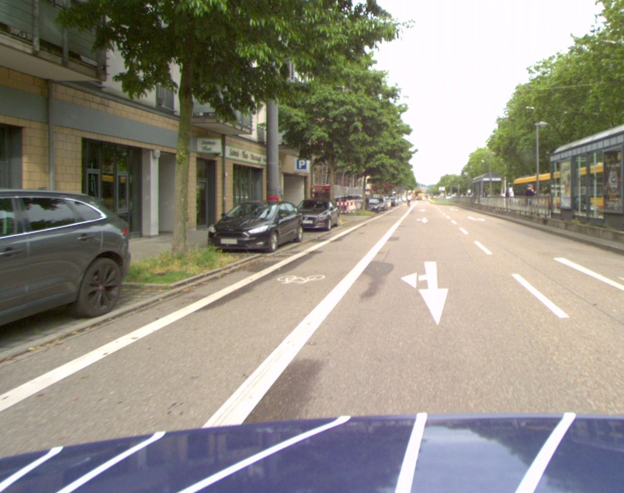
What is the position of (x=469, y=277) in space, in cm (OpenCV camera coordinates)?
(320, 66, 845)

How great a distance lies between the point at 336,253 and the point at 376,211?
27.2 meters

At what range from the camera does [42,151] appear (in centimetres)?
1209

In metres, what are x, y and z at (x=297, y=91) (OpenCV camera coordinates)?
(-0.29, -4.10, 11.64)

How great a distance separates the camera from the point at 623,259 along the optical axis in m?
8.83

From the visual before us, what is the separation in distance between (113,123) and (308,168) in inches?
726

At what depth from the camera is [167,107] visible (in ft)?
55.7

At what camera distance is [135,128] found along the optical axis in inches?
596

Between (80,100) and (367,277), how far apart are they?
365 inches

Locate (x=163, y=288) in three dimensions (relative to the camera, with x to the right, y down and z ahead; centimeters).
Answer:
(-245, 68, 885)

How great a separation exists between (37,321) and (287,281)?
435 centimetres

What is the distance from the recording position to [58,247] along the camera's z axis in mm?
6062

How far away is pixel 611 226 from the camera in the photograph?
425 inches

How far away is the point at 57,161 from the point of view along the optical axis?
41.3 ft

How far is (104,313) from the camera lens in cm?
684

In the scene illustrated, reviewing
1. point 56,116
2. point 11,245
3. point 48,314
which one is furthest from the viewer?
point 56,116

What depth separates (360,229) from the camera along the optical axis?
70.6ft

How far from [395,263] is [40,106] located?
360 inches

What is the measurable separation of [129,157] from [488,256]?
12.1 meters

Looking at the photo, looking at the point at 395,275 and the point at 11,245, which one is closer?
the point at 11,245

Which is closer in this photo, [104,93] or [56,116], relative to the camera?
[56,116]

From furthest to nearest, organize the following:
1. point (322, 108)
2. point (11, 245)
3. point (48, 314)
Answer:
point (322, 108) > point (48, 314) > point (11, 245)

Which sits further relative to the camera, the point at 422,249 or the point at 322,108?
the point at 322,108
